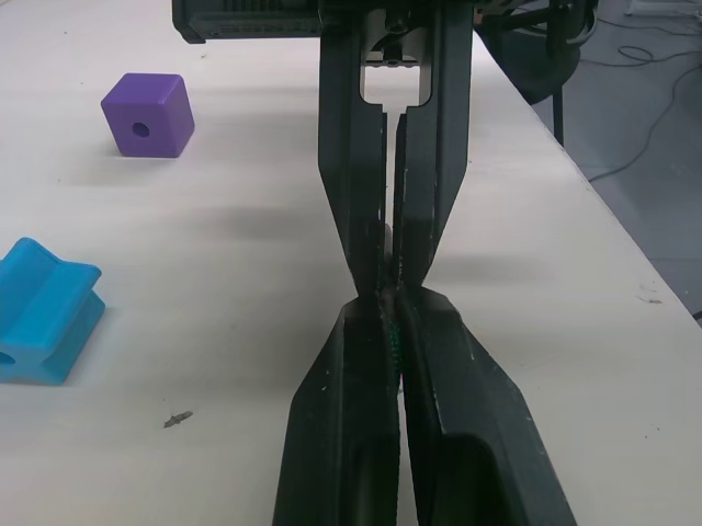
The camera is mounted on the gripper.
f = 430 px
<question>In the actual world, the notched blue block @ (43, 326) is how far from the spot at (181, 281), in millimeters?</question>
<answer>44 mm.</answer>
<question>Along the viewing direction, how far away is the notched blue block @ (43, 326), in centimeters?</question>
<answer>10.5 cm.</answer>
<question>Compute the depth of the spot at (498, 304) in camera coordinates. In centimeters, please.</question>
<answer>14.0 cm.</answer>
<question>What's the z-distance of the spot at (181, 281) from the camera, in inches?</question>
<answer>5.7 in.</answer>
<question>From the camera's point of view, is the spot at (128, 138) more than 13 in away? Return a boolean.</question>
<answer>False</answer>
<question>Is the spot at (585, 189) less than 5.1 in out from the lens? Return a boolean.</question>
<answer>False</answer>
